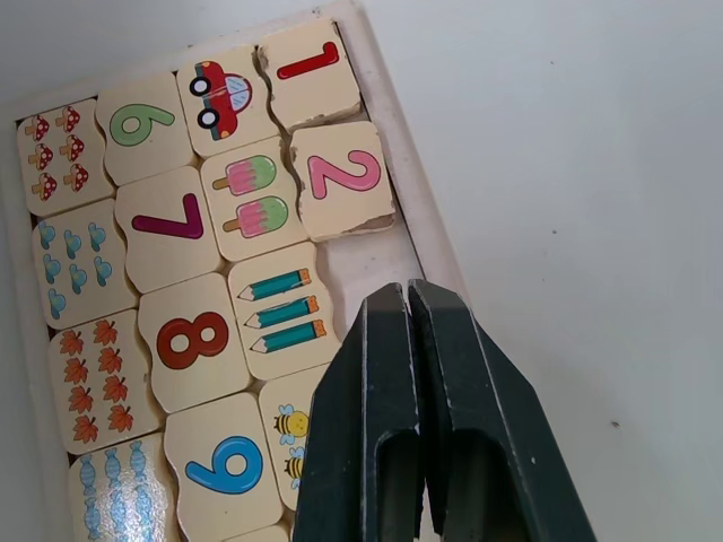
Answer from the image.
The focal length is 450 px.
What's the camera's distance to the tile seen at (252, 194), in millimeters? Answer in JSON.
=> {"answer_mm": 138}
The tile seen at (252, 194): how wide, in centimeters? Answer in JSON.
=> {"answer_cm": 2.7}
